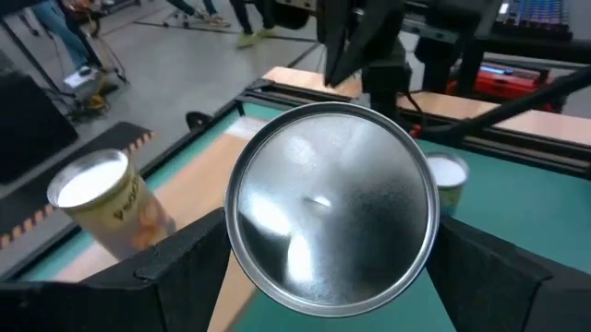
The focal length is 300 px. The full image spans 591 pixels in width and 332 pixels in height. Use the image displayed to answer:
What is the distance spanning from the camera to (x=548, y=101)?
0.43 meters

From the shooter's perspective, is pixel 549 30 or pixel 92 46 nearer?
pixel 549 30

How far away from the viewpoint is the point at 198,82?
292.5cm

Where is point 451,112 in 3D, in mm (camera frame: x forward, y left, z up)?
(625, -321, 117)

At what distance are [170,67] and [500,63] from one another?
10.065 ft

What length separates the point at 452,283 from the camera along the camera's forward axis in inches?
3.31

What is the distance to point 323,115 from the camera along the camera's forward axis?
101 millimetres

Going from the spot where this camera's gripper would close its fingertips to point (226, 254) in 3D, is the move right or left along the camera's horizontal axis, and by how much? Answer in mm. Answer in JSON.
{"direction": "left", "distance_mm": 34}

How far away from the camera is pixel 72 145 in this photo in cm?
242.1

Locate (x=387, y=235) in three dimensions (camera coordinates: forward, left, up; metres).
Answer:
(0.092, -0.027, -0.021)

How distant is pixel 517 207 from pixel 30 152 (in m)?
2.93

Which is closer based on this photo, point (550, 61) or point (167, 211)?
point (167, 211)

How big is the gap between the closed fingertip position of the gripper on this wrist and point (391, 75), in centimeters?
21.0

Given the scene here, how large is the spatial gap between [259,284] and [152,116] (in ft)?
9.27

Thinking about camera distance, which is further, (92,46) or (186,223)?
(92,46)

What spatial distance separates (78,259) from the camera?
31.5 centimetres

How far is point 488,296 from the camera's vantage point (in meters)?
0.07

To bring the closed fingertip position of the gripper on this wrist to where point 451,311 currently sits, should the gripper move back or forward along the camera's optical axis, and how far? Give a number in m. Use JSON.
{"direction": "back", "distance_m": 0.024}

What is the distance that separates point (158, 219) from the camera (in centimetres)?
29.6

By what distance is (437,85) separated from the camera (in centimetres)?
75.8

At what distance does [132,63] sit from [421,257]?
421.3 centimetres

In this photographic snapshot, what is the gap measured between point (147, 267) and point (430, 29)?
27.1 cm

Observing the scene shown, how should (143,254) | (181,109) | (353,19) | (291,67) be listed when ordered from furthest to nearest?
1. (291,67)
2. (181,109)
3. (353,19)
4. (143,254)

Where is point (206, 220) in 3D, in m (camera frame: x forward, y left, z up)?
(0.093, 0.029, -0.016)

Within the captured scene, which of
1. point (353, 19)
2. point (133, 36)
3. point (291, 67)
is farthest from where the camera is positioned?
point (133, 36)

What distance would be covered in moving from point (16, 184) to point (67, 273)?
249.1cm

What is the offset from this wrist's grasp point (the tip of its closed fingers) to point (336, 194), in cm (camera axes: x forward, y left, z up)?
(-1.2, -0.2, 1.1)
